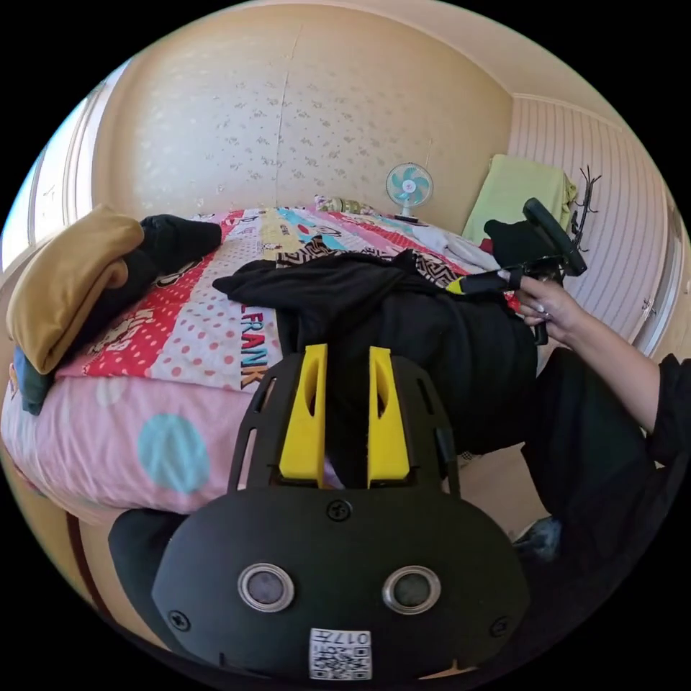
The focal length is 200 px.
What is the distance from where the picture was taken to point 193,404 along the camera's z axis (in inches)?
5.10

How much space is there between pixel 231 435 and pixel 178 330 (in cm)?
14.2

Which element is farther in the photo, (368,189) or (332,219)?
(368,189)

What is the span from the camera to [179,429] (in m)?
0.118

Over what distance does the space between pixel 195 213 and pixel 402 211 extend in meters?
1.668

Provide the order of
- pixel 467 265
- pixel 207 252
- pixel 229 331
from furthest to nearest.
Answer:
pixel 467 265
pixel 207 252
pixel 229 331

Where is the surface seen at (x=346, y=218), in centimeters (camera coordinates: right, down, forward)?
(-1.5, -83.5, 110.0)

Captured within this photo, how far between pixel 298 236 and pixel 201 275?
36.3 centimetres

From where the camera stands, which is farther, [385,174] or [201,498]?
[385,174]

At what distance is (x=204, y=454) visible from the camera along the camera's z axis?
0.118 metres

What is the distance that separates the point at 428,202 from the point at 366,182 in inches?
27.66

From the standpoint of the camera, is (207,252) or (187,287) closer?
(187,287)

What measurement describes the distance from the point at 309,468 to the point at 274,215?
125.5 cm

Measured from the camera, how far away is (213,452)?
0.396 ft

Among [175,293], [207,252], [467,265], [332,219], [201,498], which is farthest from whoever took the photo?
[332,219]

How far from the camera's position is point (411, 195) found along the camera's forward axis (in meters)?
1.274

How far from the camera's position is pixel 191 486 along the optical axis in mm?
109

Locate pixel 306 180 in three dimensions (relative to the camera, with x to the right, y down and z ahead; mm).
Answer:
(-323, -1309, 1188)

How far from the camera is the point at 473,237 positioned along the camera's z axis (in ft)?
5.972

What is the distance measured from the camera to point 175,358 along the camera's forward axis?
0.144 metres

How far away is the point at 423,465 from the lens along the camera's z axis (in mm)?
63

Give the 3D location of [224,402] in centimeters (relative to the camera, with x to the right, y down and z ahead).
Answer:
(-9.7, 3.8, 13.9)

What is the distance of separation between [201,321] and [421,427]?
0.234 metres
